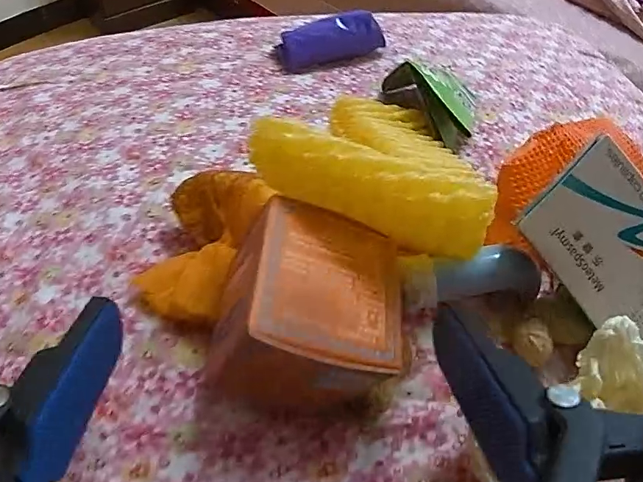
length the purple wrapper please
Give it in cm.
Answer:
7.5 cm
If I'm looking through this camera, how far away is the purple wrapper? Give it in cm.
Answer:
29.4 cm
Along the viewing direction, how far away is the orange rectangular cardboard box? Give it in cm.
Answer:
10.8 cm
